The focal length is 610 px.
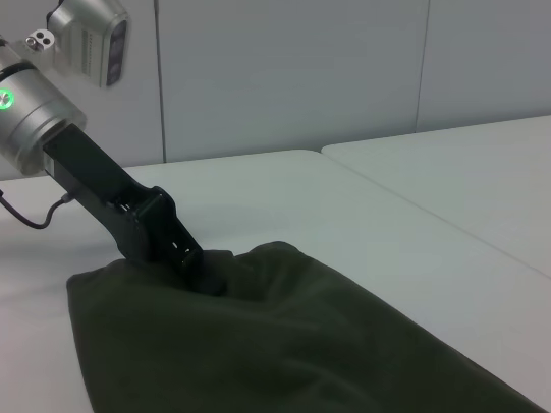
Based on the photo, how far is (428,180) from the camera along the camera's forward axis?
72.7 cm

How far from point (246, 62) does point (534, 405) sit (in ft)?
1.815

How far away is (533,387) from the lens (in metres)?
0.372

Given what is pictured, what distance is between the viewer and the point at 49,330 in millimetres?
421

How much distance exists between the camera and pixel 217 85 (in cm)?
77.3

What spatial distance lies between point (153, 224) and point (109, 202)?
34mm

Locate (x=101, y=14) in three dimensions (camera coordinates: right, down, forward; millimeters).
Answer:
(-131, -145, 466)

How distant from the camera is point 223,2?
73.8 centimetres

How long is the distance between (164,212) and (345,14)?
0.480m

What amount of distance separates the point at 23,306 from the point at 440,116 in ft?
2.290

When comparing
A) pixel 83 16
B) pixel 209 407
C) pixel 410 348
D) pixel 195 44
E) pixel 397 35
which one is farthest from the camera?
pixel 397 35

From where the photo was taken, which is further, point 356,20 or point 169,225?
point 356,20

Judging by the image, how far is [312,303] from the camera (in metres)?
0.443

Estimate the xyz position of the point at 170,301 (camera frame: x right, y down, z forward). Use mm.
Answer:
(-74, 67, 436)

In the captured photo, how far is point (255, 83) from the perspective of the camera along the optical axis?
795mm

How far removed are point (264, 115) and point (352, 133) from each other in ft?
0.488

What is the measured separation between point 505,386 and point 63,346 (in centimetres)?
27.4

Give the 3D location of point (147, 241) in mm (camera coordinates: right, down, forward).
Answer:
(-92, 25, 445)

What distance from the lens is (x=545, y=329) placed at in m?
0.431

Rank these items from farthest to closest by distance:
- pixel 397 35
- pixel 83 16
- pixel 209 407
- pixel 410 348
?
pixel 397 35, pixel 83 16, pixel 410 348, pixel 209 407

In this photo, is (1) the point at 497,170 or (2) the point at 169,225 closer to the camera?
(2) the point at 169,225

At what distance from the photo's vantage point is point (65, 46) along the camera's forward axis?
1.593ft
